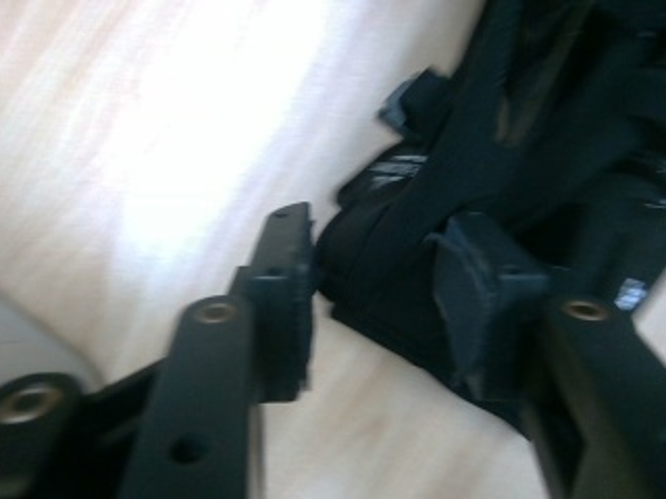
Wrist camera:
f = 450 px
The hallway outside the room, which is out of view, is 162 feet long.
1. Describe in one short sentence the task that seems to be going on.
A gripper seems to be grasping a black fabric item on a light wooden surface.
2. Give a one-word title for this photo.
Grasping
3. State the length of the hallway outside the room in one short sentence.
The hallway outside the room is 162 feet long.
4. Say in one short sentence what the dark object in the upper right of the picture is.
It is a black fabric item with straps or folds and some small pale markings.
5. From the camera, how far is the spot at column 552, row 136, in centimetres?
16.0cm
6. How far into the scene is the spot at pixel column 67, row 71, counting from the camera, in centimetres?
19.2cm
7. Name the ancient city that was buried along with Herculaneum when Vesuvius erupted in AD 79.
Pompeii
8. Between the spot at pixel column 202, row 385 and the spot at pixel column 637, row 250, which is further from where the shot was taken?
The spot at pixel column 637, row 250
